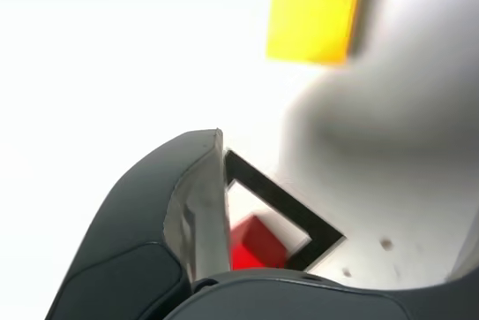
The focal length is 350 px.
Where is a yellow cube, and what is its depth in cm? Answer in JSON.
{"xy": [314, 18], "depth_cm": 16.6}
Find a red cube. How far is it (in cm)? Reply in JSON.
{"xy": [250, 244], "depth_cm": 23.6}
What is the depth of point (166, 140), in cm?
26.0
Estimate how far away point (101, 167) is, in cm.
29.0
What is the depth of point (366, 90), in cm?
20.6
